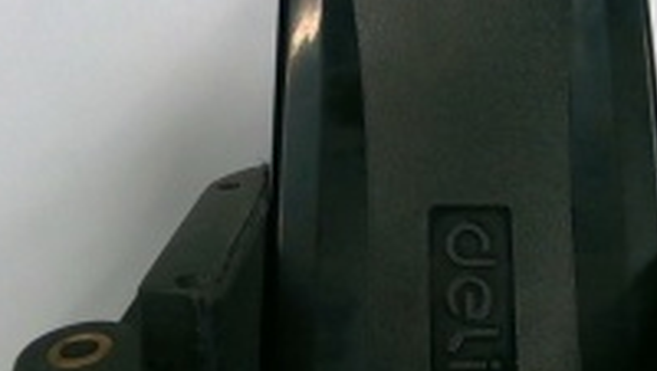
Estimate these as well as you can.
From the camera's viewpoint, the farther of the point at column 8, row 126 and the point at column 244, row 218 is the point at column 8, row 126.
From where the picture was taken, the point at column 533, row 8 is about 84 mm away.
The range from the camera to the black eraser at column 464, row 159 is 80 mm.
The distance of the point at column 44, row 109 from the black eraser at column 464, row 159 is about 132 mm.
